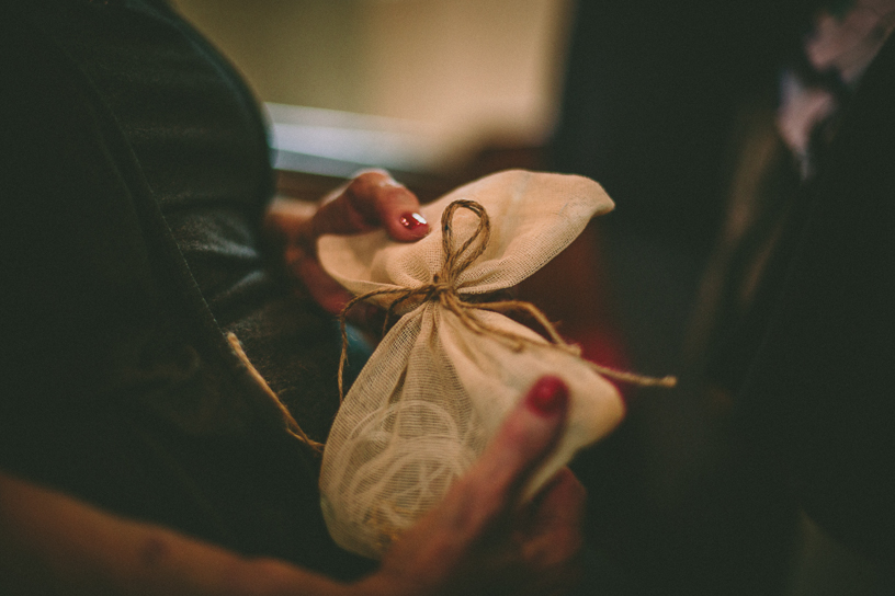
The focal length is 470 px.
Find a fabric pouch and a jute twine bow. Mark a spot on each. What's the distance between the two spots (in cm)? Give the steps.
Fabric pouch: pixel (453, 352), depth ~ 16.3 cm
Jute twine bow: pixel (464, 308), depth ~ 17.5 cm
Gap in the image plane ~ 1.6 cm
Depth gap = 17.5 - 16.3 = 1.2 cm
Total distance = sqrt(gap in the image plane**2 + depth gap**2) = sqrt(1.6**2 + 1.2**2) = 2.0 cm
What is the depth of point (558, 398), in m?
0.140
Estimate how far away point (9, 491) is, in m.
0.142
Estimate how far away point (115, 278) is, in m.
0.165
